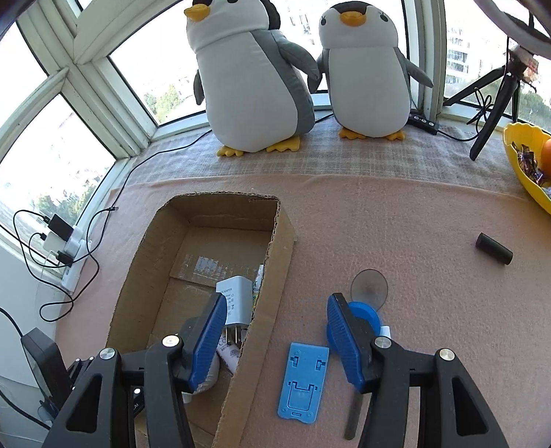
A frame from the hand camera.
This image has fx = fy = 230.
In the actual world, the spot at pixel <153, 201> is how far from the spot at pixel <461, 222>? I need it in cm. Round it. 49
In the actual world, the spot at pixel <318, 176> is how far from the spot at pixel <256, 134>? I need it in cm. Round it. 12
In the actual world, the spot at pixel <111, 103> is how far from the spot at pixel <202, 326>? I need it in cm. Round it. 63
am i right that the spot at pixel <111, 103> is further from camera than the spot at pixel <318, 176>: yes
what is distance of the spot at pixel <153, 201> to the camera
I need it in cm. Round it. 39
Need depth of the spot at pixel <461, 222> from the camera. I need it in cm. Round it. 20
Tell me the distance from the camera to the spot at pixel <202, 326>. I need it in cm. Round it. 8
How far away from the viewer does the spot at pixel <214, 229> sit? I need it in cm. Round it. 29
